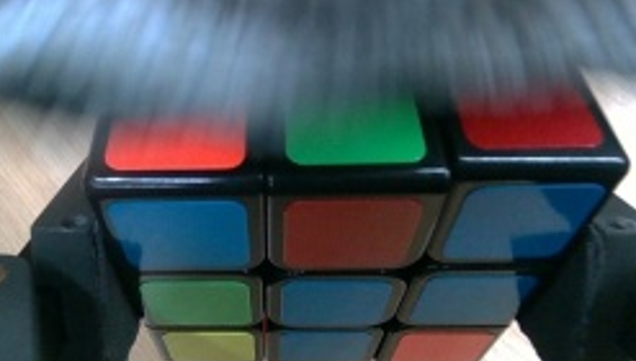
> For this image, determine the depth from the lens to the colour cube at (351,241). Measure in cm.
7.3
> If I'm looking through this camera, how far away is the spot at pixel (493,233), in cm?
7.4
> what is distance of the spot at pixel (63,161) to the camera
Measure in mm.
172
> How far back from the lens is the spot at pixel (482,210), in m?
0.070
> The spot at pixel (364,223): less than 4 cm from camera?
No.
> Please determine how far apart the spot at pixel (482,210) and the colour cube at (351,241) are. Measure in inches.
0.6
